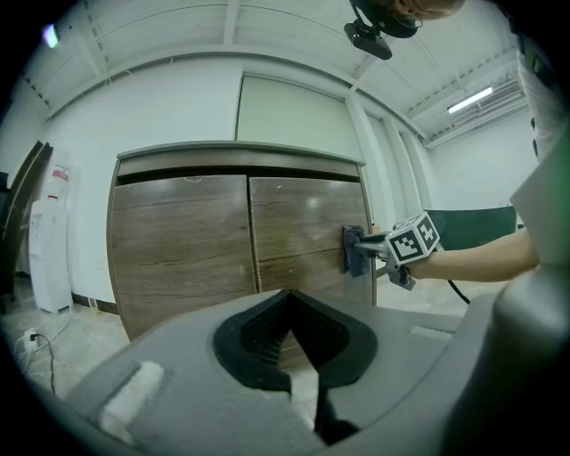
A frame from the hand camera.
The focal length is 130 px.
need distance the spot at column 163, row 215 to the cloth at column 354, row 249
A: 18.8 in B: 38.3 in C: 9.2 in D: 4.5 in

A

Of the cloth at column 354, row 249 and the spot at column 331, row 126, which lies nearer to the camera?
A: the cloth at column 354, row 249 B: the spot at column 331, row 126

A

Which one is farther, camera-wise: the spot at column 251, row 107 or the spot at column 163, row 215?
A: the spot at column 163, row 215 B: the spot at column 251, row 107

B

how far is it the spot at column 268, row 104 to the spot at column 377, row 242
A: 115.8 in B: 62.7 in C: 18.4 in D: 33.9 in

B

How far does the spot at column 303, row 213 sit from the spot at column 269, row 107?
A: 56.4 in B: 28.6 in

A

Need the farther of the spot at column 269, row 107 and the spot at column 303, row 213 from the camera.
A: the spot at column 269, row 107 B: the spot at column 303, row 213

A

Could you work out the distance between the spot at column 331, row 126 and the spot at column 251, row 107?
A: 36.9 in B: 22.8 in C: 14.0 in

A

